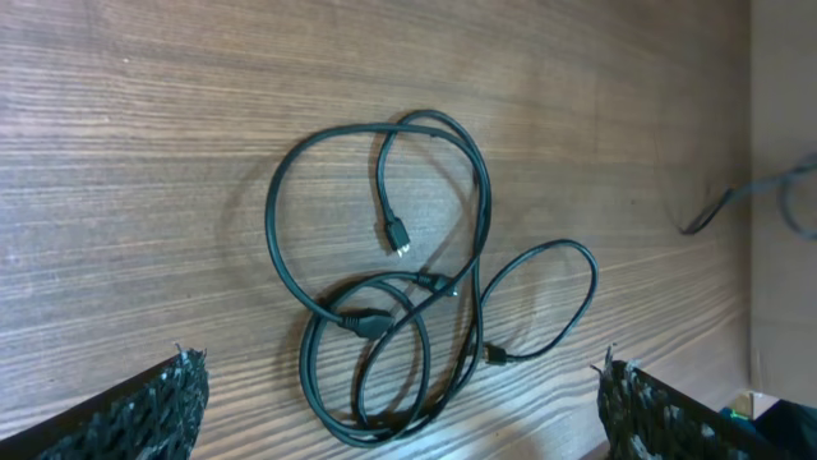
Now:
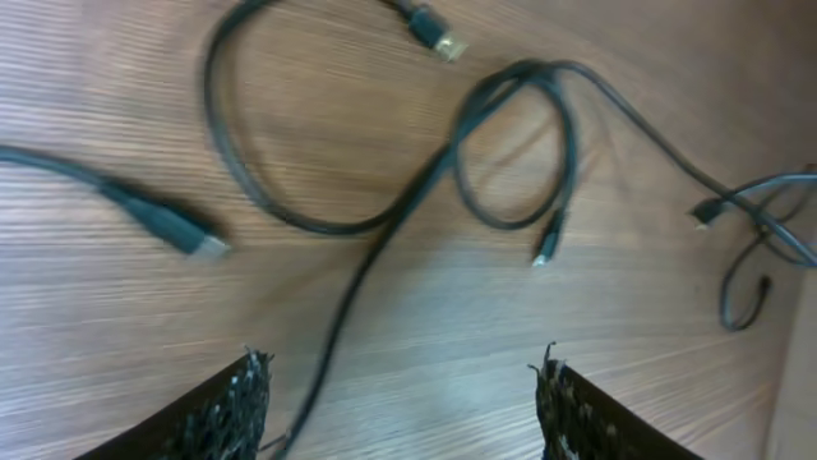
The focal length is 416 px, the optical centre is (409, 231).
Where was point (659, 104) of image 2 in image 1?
[556, 27]
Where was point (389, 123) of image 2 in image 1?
[288, 45]
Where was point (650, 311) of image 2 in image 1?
[591, 221]
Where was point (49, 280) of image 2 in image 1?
out of view
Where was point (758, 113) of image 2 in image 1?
[664, 35]
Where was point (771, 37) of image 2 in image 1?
out of view
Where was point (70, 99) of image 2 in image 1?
out of view
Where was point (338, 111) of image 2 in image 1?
[238, 36]
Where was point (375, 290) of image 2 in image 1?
[301, 194]
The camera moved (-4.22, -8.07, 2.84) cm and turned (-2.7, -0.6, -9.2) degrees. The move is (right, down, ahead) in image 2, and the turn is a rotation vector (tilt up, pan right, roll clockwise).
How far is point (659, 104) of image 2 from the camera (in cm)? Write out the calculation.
In image 1: (556, 27)
Lens distortion: small
Without the rotation = (556, 27) rotated by (2.7, 0.6, 9.2) degrees = (598, 29)
Disparity in y = 29 - 104 = -75 px
Pixels from centre = 29 - 231 = -202 px
Depth = (focal length * move down - pixels from centre * move ahead) / disparity = (416 * (-8.07) - (-202) * 2.84) / (-75) = (-3357.12 - (-573.68)) / (-75) = -2783.44 / (-75) = 37.1 cm
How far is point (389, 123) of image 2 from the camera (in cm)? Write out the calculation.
In image 1: (288, 45)
Lens distortion: small
Without the rotation = (288, 45) rotated by (2.7, 0.6, 9.2) degrees = (323, 4)
Disparity in y = 4 - 123 = -119 px
Pixels from centre = 4 - 231 = -227 px
Depth = (focal length * move down - pixels from centre * move ahead) / disparity = (416 * (-8.07) - (-227) * 2.84) / (-119) = (-3357.12 - (-644.68)) / (-119) = -2712.44 / (-119) = 22.8 cm
